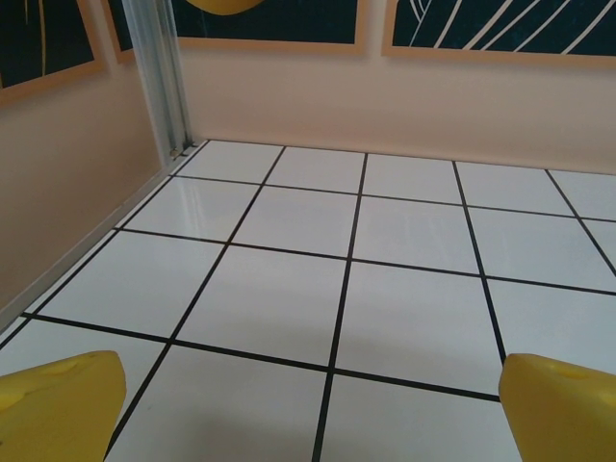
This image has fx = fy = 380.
1. camera to pixel (404, 91) distance pls
Report lengths in cm. Roughly is fine.
44 centimetres
2. Which of pixel (189, 221) and pixel (408, 173) is at the greater distance from the camera?
pixel (408, 173)
3. From this vantage point, how far off is pixel (88, 213) in cm? Roughly is fine.
38 centimetres
4. How far is pixel (177, 283) from me, looking through this camera in cm? Roughly is fine.
27 centimetres
5. Is pixel (109, 231) nearer than 14 centimetres to the camera or not? Return a boolean.
false
6. How far away from the viewer does pixel (32, 167) sit in cm? Roughly is fine.
32 centimetres
7. Please compute the straight-line distance between pixel (109, 231) and pixel (408, 173). Report lengths in cm. Roughly is fine.
30 centimetres
8. Measure how far pixel (177, 283) and pixel (404, 91) are from each other. Report lengths in cm. Roughly is fine.
33 centimetres
